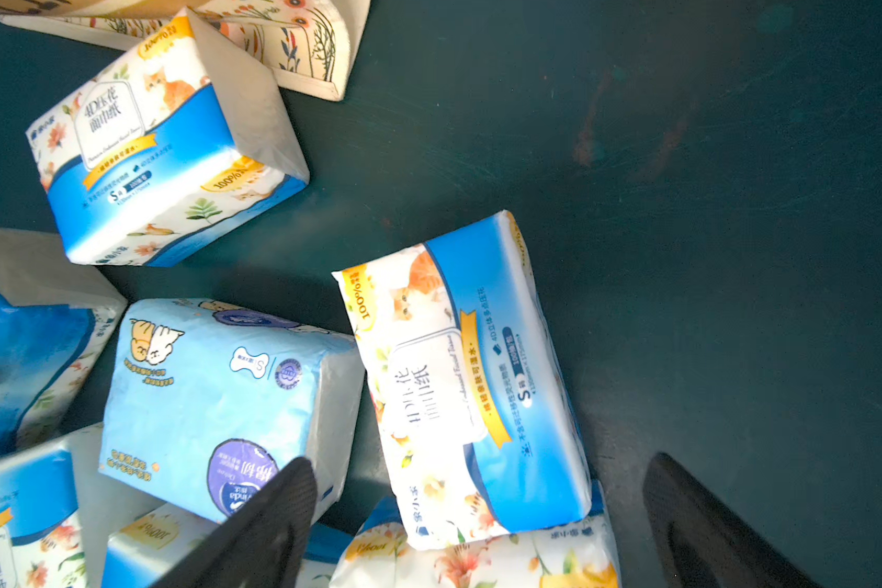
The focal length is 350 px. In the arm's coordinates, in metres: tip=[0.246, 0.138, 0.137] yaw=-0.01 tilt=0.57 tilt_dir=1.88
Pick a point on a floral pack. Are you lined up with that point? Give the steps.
Floral pack: pixel (470, 375)
Spot straight below the gripper: (500, 418)
Error right in the picture ~ -0.013 m
Error up in the picture ~ 0.017 m
Picture right, in the arm's axes = (cos(yaw), sin(yaw)) = (cos(-0.01), sin(-0.01)) = (1.000, -0.010)
Picture up, in the arm's axes = (-sin(yaw), cos(yaw)) = (0.010, 1.000)
Move = error right * picture right + error up * picture up = -0.013 * (1.000, -0.010) + 0.017 * (0.010, 1.000) = (-0.013, 0.017) m
New position = tip + move = (0.246, 0.138) + (-0.013, 0.017) = (0.233, 0.155) m
Distance to move = sqrt((-0.013)**2 + 0.017**2) = 0.021 m
Lined up (within 0.02 m)? 0.021 >= 0.02, so no
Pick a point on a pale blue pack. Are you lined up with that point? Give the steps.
Pale blue pack: pixel (209, 397)
Spot straight below the gripper: (500, 418)
Error right in the picture ~ -0.161 m
Error up in the picture ~ -0.003 m
Picture right, in the arm's axes = (cos(yaw), sin(yaw)) = (cos(-0.01), sin(-0.01)) = (1.000, -0.010)
Picture up, in the arm's axes = (-sin(yaw), cos(yaw)) = (0.010, 1.000)
Move = error right * picture right + error up * picture up = -0.161 * (1.000, -0.010) + (-0.003) * (0.010, 1.000) = (-0.161, -0.001) m
New position = tip + move = (0.246, 0.138) + (-0.161, -0.001) = (0.085, 0.137) m
Distance to move = sqrt((-0.161)**2 + (-0.001)**2) = 0.161 m
Lined up (within 0.02 m)? 0.161 >= 0.02, so no
